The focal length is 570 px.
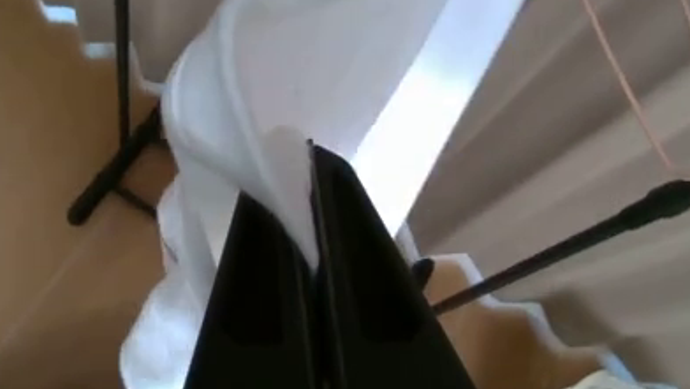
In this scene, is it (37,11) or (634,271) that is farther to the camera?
(37,11)

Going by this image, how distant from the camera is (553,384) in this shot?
4.809 ft

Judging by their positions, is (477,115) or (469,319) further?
(469,319)

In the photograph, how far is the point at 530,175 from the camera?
101.2 centimetres

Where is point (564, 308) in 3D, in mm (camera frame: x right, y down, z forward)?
(487, 258, 1375)

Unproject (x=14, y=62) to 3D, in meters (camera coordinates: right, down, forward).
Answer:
(-0.849, -0.343, 1.362)

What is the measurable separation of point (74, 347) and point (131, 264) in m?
0.215

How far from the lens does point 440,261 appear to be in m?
1.459

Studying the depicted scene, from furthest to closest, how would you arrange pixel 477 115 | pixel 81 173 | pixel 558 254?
pixel 81 173 → pixel 477 115 → pixel 558 254

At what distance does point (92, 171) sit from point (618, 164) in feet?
3.580

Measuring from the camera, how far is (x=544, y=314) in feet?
4.726

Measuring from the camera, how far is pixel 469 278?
147.3 cm

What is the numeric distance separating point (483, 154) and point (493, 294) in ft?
1.475

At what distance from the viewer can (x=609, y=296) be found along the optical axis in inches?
49.29

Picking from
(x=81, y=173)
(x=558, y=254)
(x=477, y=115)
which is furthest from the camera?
(x=81, y=173)

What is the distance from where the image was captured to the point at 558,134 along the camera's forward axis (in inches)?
36.67

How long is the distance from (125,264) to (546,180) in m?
0.882

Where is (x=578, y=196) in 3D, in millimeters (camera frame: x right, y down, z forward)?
(415, 3, 1104)

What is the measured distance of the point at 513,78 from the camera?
926 mm

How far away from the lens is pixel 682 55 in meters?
0.727

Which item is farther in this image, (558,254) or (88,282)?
(88,282)

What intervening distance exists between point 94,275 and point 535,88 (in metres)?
0.959

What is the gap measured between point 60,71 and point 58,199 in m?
0.368
